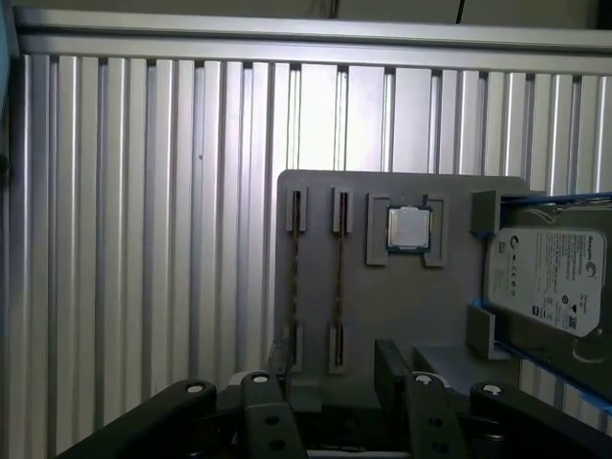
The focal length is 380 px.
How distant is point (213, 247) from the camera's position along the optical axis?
1.031 feet

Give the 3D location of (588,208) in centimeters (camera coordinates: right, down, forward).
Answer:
(15.2, -1.3, 20.2)

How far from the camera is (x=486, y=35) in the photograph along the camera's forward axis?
311 mm

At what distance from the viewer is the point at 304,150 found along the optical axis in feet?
1.03

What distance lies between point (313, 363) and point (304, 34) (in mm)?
272

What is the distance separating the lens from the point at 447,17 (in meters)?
0.32

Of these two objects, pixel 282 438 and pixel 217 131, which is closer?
pixel 282 438

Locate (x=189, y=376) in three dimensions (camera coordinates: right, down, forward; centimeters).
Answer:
(-9.8, 12.0, 31.7)

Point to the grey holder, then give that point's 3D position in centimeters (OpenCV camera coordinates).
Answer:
[402, 306], at (7.9, 6.0, 31.2)

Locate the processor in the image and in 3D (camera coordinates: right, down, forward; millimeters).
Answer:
[408,229], at (81, -4, 299)

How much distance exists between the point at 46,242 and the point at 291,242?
0.20 metres

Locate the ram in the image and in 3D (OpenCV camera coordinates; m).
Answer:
(337, 277), at (0.025, 0.036, 0.310)

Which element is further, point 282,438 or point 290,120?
point 290,120

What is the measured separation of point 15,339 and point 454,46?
1.456ft

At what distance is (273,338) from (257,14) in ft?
0.88

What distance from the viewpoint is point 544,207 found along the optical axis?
23.8cm

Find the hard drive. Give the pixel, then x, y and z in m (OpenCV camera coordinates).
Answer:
(545, 277), at (0.149, 0.028, 0.234)

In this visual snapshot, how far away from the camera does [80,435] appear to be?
0.32 m

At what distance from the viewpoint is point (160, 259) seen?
1.030 ft

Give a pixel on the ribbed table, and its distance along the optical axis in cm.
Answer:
(144, 240), 31.3 cm

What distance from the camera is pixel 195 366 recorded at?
0.32m
